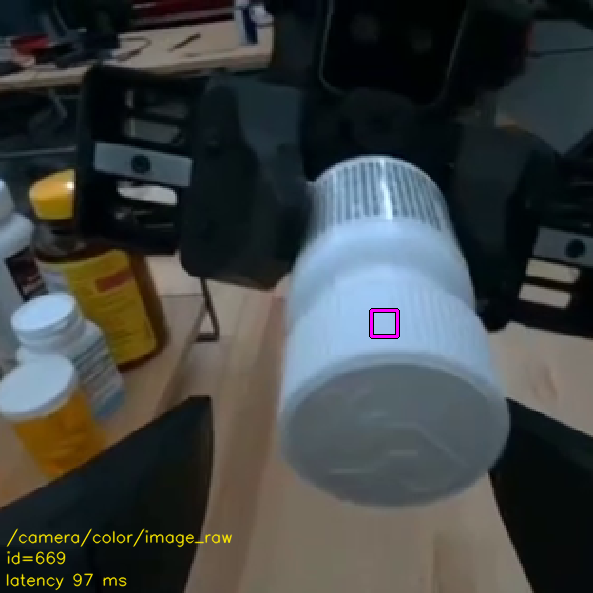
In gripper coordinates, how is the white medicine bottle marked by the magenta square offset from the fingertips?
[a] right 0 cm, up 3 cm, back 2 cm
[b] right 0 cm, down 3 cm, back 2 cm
a

